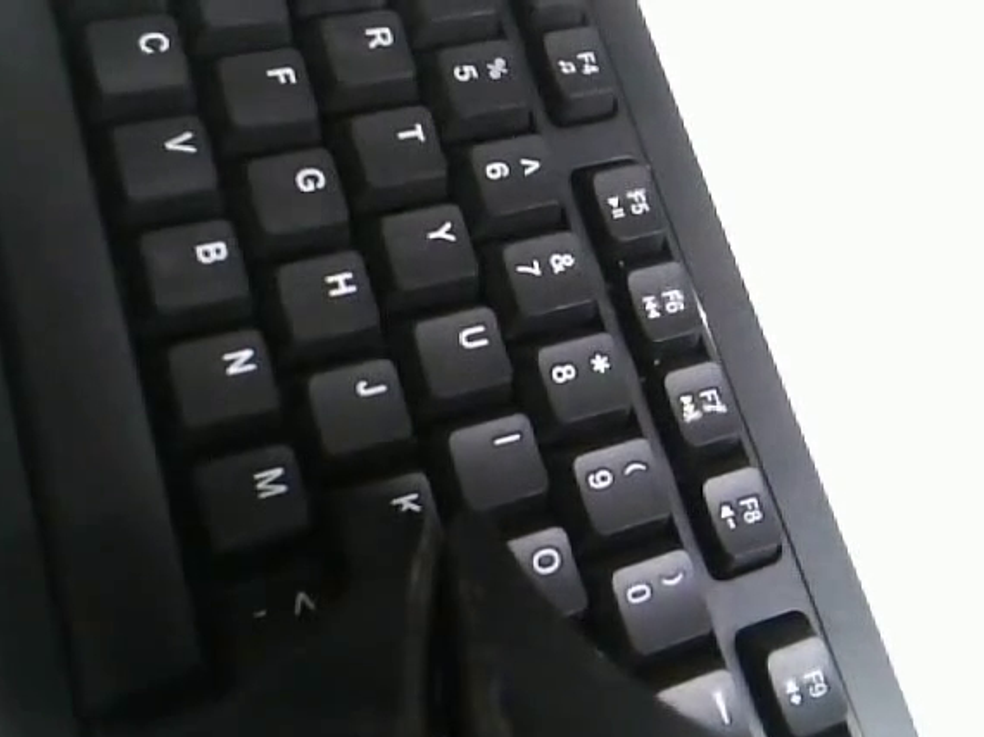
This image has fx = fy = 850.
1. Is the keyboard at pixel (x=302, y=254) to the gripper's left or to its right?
left
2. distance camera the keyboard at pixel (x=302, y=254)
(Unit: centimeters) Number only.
14
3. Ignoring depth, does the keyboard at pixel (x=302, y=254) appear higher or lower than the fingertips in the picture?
higher
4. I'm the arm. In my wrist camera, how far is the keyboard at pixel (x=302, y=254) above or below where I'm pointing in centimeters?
up 4
